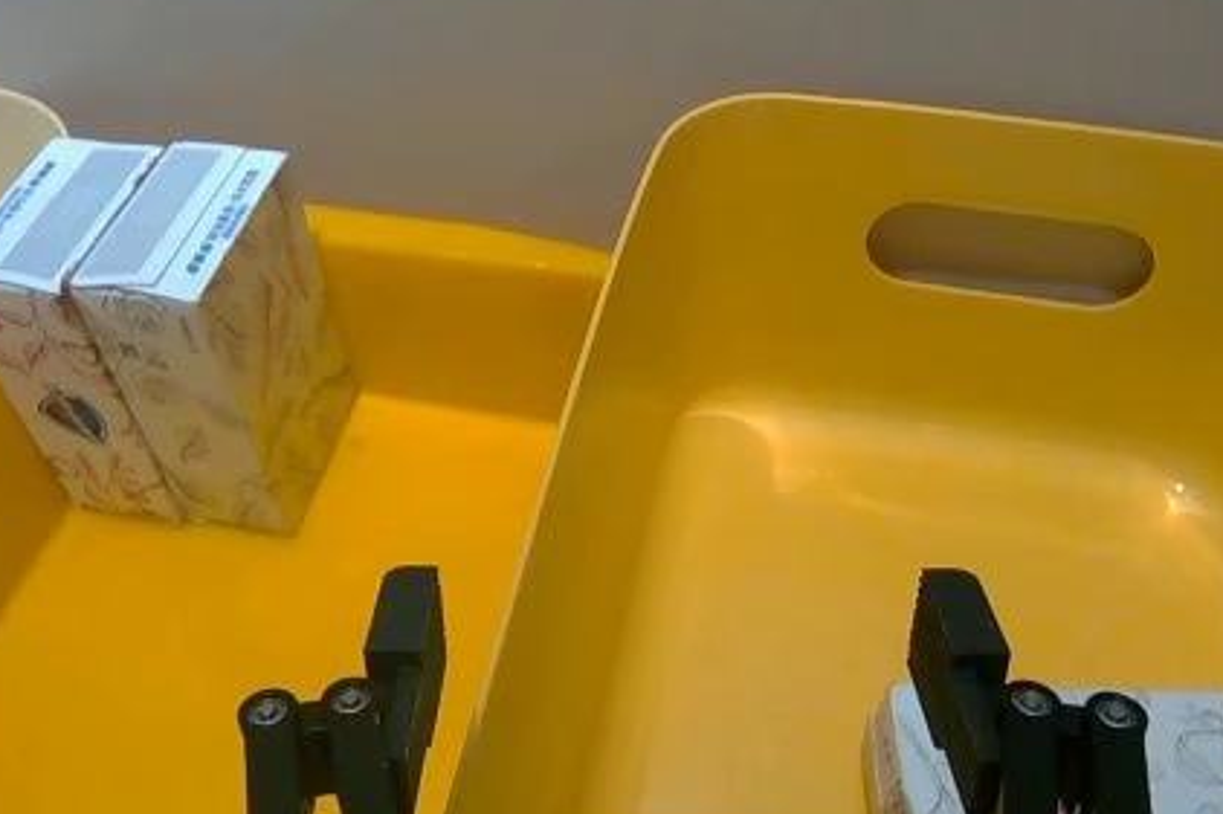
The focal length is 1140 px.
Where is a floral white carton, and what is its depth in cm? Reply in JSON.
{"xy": [204, 296], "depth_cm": 27.4}
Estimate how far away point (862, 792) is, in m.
0.30
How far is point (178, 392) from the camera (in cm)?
29.8
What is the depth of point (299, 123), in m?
0.36
